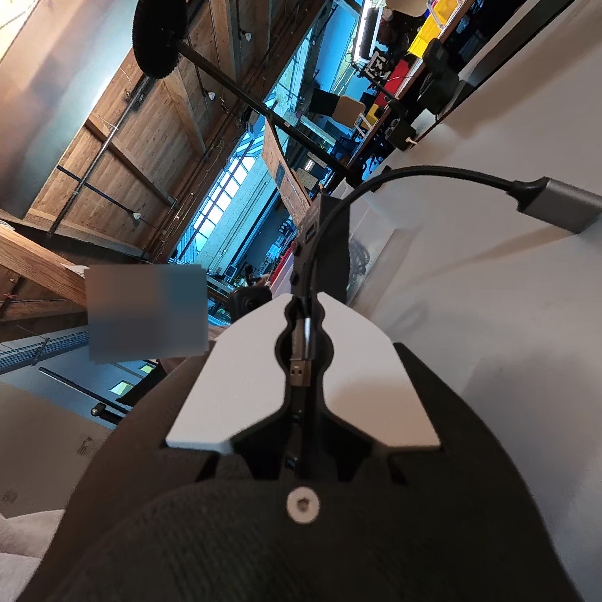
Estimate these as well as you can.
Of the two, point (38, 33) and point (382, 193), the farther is point (38, 33).
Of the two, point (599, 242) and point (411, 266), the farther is point (411, 266).
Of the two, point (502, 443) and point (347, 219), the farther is point (347, 219).
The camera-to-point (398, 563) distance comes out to 1.7 inches.
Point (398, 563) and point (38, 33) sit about 119.1 inches from each other.
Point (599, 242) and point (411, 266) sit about 6.7 inches from each other.
